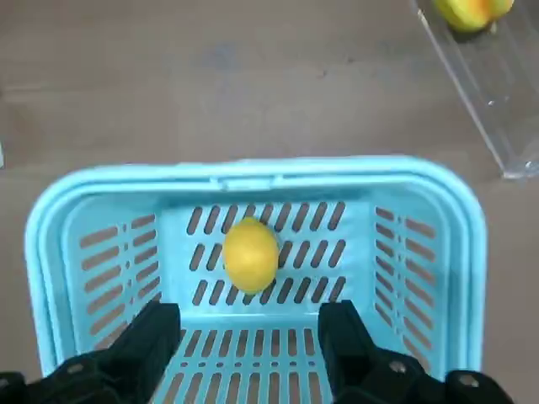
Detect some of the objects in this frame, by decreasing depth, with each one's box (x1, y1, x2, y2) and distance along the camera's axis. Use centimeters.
1. clear plastic tray: [414, 0, 539, 178], 37.0 cm
2. yellow fruit: [223, 217, 279, 294], 35.1 cm
3. light blue plastic basket: [25, 157, 486, 403], 30.8 cm

